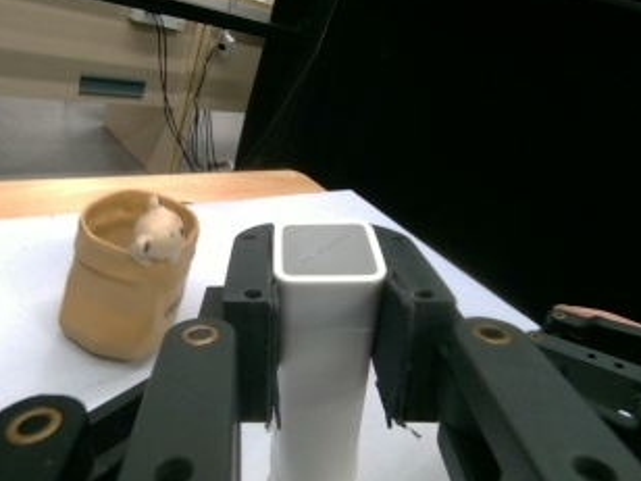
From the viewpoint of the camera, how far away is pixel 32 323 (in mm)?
258

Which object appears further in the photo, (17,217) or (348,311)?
(17,217)

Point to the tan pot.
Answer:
[127,290]

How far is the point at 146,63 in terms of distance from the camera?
1.38 m

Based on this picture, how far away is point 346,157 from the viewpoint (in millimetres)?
1584

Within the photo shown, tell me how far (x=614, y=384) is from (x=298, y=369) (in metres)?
0.17

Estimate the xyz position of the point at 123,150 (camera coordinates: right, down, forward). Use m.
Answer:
(-0.840, -0.383, 1.841)

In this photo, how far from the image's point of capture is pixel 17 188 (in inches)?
15.53

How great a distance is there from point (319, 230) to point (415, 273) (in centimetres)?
2.7

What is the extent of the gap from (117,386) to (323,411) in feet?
0.63

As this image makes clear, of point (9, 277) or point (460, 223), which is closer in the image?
point (9, 277)

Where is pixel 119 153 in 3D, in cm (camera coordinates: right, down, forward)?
(-84.1, -36.7, 180.4)

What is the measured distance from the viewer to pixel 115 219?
27.8 centimetres

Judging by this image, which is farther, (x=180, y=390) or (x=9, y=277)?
(x=9, y=277)

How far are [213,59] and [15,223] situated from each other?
1.36 meters

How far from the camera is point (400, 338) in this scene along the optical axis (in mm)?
82

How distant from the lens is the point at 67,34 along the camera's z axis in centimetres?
117.9

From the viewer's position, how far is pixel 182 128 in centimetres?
160.4
